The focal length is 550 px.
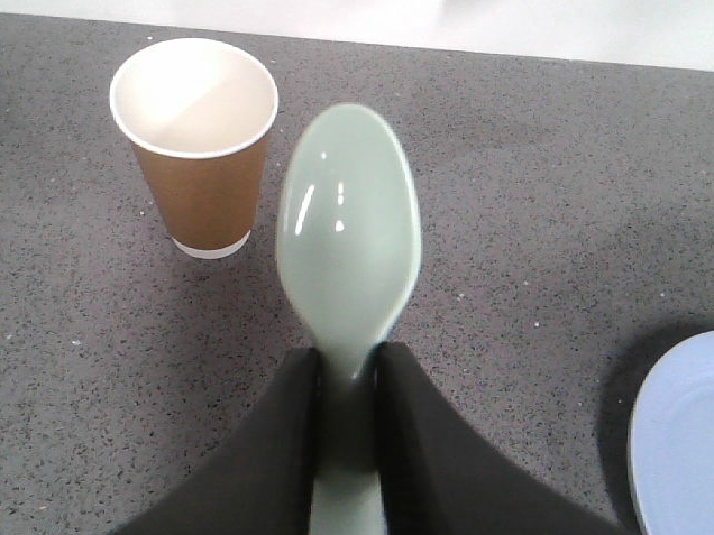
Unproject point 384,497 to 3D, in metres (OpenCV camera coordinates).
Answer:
(0.005, 0.044, 0.108)

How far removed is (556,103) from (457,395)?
0.317 meters

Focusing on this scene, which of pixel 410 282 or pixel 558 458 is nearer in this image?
pixel 410 282

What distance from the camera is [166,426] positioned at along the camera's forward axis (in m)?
0.337

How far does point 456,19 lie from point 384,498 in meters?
0.510

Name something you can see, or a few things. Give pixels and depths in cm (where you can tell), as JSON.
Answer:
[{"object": "mint-green spoon", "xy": [347, 230], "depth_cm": 12.4}, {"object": "cup", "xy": [201, 146]}]

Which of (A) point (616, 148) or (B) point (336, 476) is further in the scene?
(A) point (616, 148)

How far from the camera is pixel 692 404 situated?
389mm

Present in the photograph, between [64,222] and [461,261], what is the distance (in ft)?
0.963

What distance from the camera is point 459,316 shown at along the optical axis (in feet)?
1.335

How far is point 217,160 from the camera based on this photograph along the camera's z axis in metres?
0.284

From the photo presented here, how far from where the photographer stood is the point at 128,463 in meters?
0.324

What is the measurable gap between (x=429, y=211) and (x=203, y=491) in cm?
39.6

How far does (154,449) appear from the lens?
33.0 cm

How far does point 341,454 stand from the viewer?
111 millimetres

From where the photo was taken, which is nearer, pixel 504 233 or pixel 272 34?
pixel 504 233

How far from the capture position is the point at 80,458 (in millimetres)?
321

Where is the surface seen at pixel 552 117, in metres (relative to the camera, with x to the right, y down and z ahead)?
(0.185, -0.143, 0.527)
